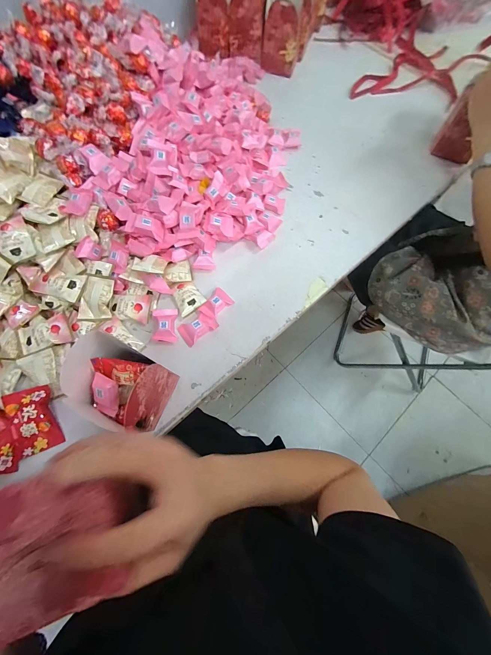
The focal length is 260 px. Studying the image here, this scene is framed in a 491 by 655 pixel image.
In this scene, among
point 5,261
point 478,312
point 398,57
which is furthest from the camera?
point 398,57

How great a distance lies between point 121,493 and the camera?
0.529 ft

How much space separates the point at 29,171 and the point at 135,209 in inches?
6.61

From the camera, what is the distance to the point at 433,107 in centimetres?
61.4

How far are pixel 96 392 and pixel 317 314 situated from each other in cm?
100.9

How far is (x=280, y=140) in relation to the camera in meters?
0.544

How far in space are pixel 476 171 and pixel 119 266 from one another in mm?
618

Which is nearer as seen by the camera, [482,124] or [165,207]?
[165,207]

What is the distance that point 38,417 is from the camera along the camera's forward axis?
32.9 centimetres

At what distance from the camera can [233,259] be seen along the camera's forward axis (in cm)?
44.9

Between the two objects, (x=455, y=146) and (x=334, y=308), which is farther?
(x=334, y=308)

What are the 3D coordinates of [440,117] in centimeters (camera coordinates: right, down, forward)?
(44.7, -48.1, 60.3)

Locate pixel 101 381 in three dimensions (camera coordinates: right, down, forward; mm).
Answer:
(-158, 59, 290)

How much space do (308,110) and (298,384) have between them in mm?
883

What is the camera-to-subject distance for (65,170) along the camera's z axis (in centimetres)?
39.4

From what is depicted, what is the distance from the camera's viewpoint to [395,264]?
679 millimetres

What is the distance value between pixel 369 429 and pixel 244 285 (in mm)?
929

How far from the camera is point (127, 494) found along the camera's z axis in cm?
16.2

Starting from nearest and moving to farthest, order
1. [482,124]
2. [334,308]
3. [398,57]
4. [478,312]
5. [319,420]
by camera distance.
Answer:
[482,124] < [478,312] < [398,57] < [319,420] < [334,308]

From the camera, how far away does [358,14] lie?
2.320 ft

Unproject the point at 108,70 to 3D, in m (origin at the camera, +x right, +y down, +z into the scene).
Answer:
(-0.233, -0.437, 0.448)

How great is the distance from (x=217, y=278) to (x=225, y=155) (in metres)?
0.211

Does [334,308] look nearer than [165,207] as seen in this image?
No
